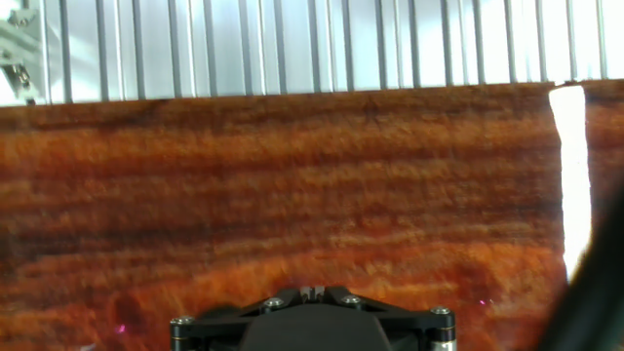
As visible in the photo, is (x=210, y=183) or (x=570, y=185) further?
(x=570, y=185)

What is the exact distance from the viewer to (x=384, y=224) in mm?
529

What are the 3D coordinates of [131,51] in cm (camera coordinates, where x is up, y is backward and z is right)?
(14.9, -50.4, -21.1)

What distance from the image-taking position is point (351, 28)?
526 mm

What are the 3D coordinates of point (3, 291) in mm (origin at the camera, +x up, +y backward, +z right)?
(-122, -492, -350)

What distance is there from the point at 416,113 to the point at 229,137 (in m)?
0.23

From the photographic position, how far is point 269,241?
517mm

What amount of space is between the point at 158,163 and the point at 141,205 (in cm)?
5.1

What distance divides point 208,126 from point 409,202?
10.01 inches

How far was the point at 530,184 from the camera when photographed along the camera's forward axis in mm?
544

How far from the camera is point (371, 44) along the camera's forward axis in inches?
20.79

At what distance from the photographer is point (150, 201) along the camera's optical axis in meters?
0.51

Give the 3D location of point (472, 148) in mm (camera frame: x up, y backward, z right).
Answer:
(40, -538, 191)

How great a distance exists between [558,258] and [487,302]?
106mm

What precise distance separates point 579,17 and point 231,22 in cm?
42.9

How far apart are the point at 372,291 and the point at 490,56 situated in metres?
0.32

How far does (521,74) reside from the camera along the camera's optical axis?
54.3cm

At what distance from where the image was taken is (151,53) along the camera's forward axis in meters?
0.51

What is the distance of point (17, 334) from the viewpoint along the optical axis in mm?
493

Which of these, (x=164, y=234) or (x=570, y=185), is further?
(x=570, y=185)
